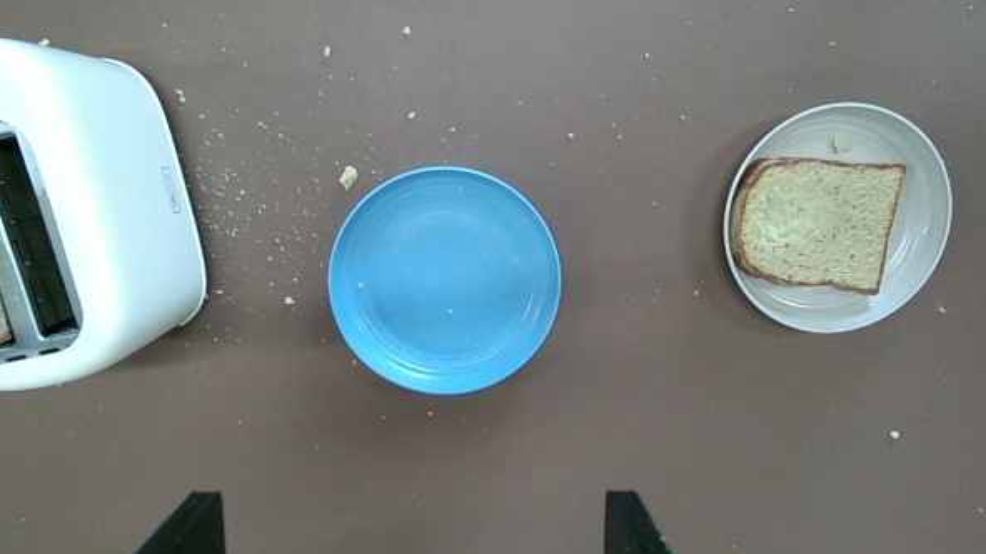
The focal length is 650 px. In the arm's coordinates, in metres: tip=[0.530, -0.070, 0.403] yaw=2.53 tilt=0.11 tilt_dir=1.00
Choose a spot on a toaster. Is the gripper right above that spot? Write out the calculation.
Toaster: pixel (57, 141)
Spot straight below the gripper: (443, 240)
Error right in the image: about -0.231 m
Error up in the image: about 0.093 m
Image right, in the arm's axes = (cos(yaw), sin(yaw)) = (cos(2.53), sin(2.53)) = (-0.819, 0.574)
Image up, in the arm's axes = (-sin(yaw), cos(yaw)) = (-0.574, -0.819)
Move = error right * image right + error up * image up = -0.231 * (-0.819, 0.574) + 0.093 * (-0.574, -0.819) = (0.136, -0.209) m
Target = tip + move = (0.530, -0.070) + (0.136, -0.209) = (0.666, -0.279) m
Length of the move = sqrt(0.136^2 + (-0.209)^2) = 0.249 m
Lined up (within 0.02 m)? 0.249 >= 0.02, so no
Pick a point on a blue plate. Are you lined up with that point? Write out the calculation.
Blue plate: pixel (442, 261)
Spot straight below the gripper: (443, 240)
Error right in the image: about -0.001 m
Error up in the image: about -0.018 m
Image right, in the arm's axes = (cos(yaw), sin(yaw)) = (cos(2.53), sin(2.53)) = (-0.819, 0.574)
Image up, in the arm's axes = (-sin(yaw), cos(yaw)) = (-0.574, -0.819)
Move = error right * image right + error up * image up = -0.001 * (-0.819, 0.574) + (-0.018) * (-0.574, -0.819) = (0.011, 0.014) m
Target = tip + move = (0.530, -0.070) + (0.011, 0.014) = (0.541, -0.056) m
Length of the move = sqrt(0.011^2 + 0.014^2) = 0.018 m
Lined up (within 0.02 m)? 0.018 < 0.02, so yes
